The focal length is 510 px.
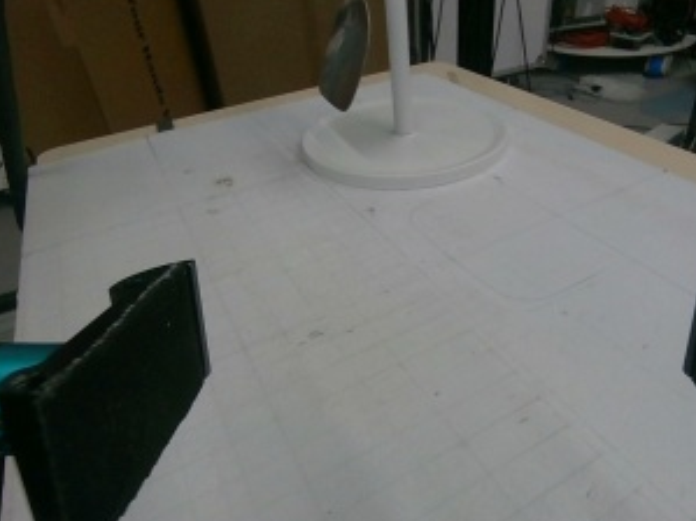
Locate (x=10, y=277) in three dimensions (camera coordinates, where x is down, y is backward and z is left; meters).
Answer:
(0.055, -1.675, 1.058)

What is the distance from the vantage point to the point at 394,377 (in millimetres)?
267

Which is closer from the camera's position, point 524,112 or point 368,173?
point 368,173

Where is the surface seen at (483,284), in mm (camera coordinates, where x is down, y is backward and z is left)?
(16, -320, -88)

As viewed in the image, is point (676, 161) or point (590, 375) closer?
point (590, 375)

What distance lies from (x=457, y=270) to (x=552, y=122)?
32.6cm

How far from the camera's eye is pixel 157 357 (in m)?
0.077

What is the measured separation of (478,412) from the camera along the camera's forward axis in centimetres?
24.1

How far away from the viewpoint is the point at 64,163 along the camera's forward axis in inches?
22.83

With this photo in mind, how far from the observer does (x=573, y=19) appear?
297.4cm

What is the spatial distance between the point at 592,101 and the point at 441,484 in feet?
9.065

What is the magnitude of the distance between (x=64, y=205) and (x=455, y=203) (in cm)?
36.1

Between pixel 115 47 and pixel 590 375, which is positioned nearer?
pixel 590 375

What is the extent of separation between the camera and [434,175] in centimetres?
43.5

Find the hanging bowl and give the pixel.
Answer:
(345, 43)

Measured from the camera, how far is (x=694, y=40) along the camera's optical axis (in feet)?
8.985

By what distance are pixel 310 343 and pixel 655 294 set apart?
21.0 cm

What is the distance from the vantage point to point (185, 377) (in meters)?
0.085
